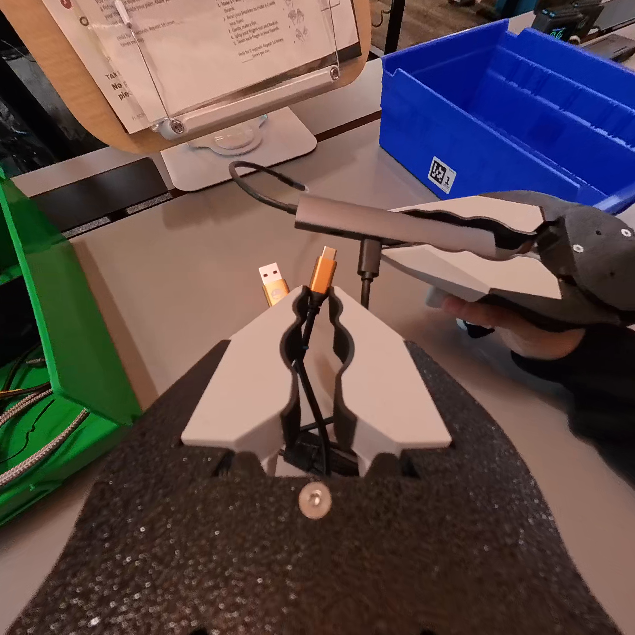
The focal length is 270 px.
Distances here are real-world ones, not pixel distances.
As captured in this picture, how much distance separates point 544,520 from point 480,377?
22.9cm

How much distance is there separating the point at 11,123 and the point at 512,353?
259.7 centimetres

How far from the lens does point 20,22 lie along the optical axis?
0.21m

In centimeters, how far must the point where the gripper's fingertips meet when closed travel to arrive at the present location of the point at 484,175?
26.0

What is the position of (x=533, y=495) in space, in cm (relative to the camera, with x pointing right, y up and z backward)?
(4.4, -3.6, -5.4)

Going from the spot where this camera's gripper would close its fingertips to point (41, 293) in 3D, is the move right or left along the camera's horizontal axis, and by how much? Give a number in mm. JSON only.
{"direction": "left", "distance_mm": 197}

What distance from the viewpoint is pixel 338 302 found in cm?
11.9

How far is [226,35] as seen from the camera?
260mm

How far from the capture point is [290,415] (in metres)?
0.07

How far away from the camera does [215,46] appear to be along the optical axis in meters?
0.26

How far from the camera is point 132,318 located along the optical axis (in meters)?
0.29

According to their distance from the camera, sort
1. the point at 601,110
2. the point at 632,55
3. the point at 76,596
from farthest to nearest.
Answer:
the point at 632,55 > the point at 601,110 > the point at 76,596

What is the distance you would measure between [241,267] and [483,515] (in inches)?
12.14

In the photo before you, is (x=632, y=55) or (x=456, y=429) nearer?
(x=456, y=429)

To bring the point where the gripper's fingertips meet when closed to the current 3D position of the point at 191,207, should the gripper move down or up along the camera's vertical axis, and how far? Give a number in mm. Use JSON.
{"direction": "up", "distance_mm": 135}

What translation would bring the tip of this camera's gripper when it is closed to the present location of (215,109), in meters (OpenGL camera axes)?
(-0.104, 0.196, -0.117)

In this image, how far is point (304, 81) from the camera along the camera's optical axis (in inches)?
11.65

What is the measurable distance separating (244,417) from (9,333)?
1.029 feet

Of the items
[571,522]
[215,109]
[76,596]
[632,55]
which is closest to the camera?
[76,596]

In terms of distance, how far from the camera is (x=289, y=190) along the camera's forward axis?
37.5 cm

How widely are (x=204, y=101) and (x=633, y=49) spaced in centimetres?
81.8

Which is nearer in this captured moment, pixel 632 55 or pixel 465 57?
pixel 465 57

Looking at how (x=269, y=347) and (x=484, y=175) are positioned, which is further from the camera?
(x=484, y=175)

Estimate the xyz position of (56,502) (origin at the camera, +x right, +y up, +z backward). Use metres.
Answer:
(-0.210, -0.149, -0.214)

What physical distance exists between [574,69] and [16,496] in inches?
27.12

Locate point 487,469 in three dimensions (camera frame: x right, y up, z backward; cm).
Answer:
(3.8, -3.3, -5.9)

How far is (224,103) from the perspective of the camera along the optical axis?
0.909 feet
